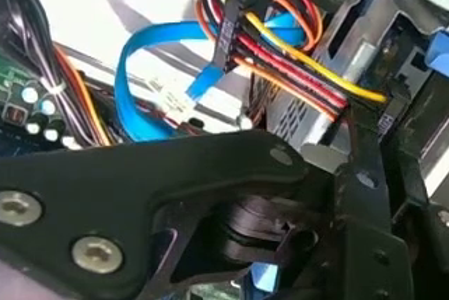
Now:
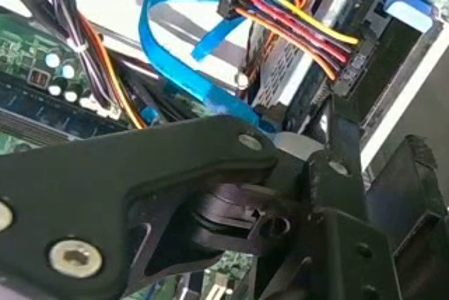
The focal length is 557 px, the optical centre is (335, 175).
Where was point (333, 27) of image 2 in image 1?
[356, 82]
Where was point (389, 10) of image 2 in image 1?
[431, 63]
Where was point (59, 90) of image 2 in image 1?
[38, 128]
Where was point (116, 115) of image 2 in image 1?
hidden
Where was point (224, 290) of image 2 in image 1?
out of view
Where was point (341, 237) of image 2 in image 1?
on the gripper
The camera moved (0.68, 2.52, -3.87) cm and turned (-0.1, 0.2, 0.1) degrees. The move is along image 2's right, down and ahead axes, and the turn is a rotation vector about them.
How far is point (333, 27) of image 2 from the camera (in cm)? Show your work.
In image 1: (356, 82)
Lens distortion: small
Corrected for the turn = (356, 82) rotated by (0.1, -0.2, -0.1) degrees = (354, 81)
Disparity in y = 81 − 27 = 54 px
Pixels from centre = 81 − 175 = -94 px
Depth = (focal length × move down − pixels from centre × move ahead) ÷ disparity = (557 × 2.52 − (-94) × (-3.87)) ÷ 54 = (1403.64 − 363.78) ÷ 54 = 1039.86 ÷ 54 = 19.3 cm
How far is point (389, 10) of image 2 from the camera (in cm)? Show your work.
In image 1: (431, 63)
Lens distortion: small
Corrected for the turn = (431, 63) rotated by (0.1, -0.2, -0.1) degrees = (429, 62)
Disparity in y = 62 − 10 = 52 px
Pixels from centre = 62 − 175 = -113 px
Depth = (focal length × move down − pixels from centre × move ahead) ÷ disparity = (557 × 2.52 − (-113) × (-3.87)) ÷ 52 = (1403.64 − 437.31) ÷ 52 = 966.33 ÷ 52 = 18.6 cm
